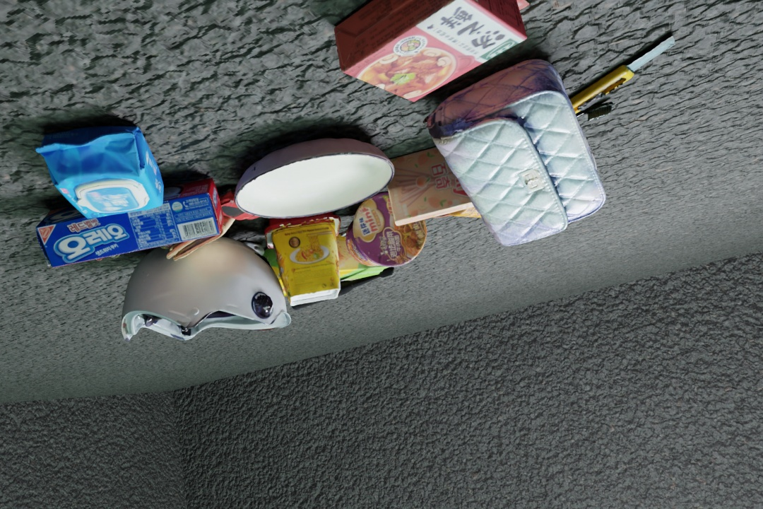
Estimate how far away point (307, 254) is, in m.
0.926
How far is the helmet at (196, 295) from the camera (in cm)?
98.2
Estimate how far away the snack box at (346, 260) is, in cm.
116.2
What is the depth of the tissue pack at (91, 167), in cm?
65.1
